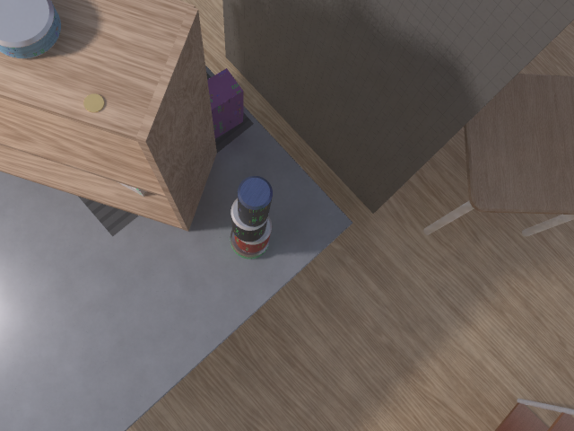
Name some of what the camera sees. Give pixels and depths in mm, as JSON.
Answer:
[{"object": "coin", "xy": [93, 102], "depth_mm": 674}, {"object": "can", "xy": [20, 26], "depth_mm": 652}, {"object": "box", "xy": [225, 102], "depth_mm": 1118}]

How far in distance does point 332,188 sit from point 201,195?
2.927ft

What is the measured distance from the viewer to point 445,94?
1.177 meters

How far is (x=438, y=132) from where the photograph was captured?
1302mm

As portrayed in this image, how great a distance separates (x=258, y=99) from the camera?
6.887 feet

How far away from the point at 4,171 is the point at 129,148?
41.9 cm

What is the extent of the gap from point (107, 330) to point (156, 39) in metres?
0.679

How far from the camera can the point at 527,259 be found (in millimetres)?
2045

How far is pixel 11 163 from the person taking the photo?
3.946 ft

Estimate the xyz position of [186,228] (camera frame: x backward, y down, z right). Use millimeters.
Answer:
(-1182, 28, -212)

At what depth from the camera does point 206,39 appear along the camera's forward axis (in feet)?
7.010

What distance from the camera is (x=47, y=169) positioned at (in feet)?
3.958

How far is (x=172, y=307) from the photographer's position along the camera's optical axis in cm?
117.6

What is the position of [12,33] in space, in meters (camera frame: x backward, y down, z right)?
(-0.650, -0.210, -0.318)

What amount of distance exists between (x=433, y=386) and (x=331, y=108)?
1.020 meters
